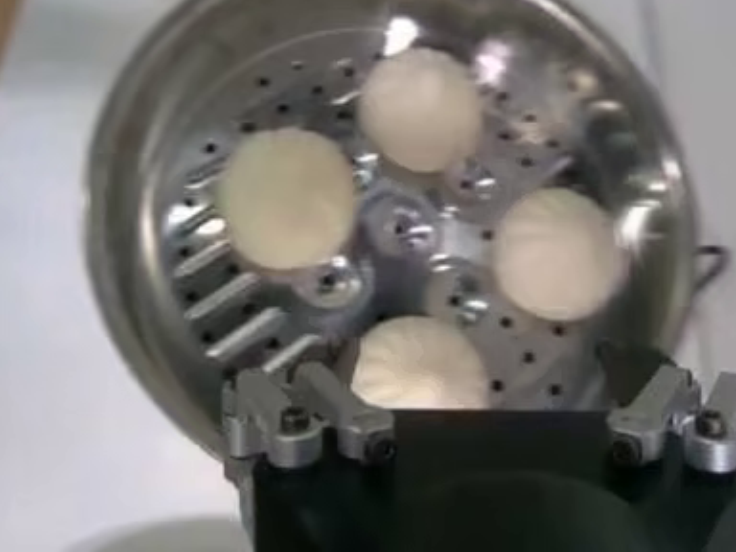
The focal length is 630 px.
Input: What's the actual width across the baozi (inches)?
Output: roughly 2.9 in
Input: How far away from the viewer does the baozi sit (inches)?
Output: roughly 14.3 in
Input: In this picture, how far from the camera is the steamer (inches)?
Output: roughly 12.4 in
